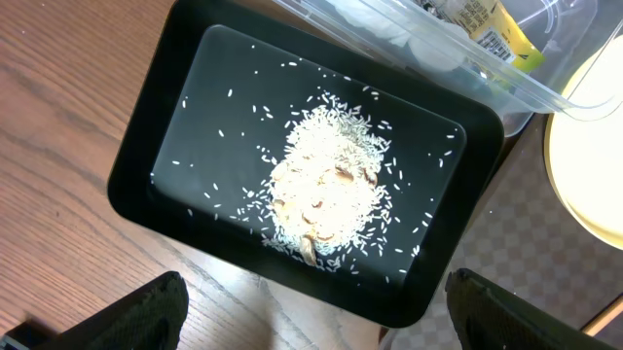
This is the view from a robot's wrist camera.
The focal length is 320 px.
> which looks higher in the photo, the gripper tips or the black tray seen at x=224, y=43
The black tray seen at x=224, y=43
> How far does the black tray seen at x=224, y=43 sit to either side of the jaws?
Left by 3.1 inches
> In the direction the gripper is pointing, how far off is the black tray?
~8.9 inches
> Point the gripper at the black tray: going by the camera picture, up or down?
Up
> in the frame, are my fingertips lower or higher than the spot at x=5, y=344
Higher
